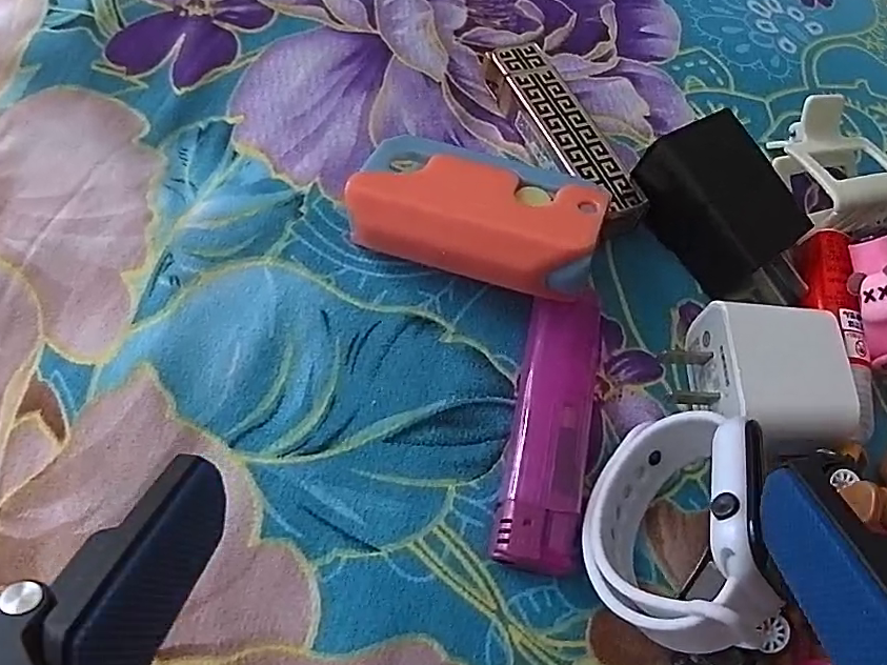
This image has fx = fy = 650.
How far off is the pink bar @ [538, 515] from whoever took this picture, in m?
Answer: 0.142 meters
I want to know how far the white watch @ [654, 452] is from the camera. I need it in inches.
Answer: 6.2 inches
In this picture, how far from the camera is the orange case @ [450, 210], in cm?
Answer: 16.8 centimeters
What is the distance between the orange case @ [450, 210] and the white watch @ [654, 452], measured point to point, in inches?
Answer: 3.2 inches
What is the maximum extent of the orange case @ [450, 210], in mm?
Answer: 68 millimeters
